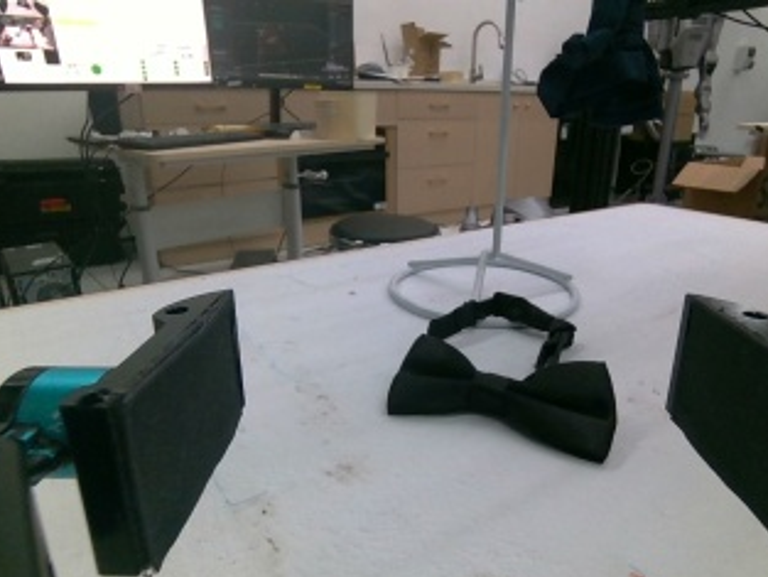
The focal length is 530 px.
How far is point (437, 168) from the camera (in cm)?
310.7
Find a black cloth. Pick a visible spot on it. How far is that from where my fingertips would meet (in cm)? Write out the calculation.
Where the fingertips would meet: at (448, 329), depth ≈ 11.4 cm
Black cloth: at (599, 79), depth ≈ 29.7 cm
Ahead = object depth − fingertip depth = 29.7 − 11.4 = 18.3 cm
Right of the fingertips ≈ 10.0 cm
Down from the fingertips ≈ -12.8 cm
Straight-line distance = √(ahead² + right² + down²) = √(18.3² + 10.0² + (-12.8)²) = 24.5 cm
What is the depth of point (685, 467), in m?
0.208
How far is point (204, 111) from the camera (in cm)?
234.4
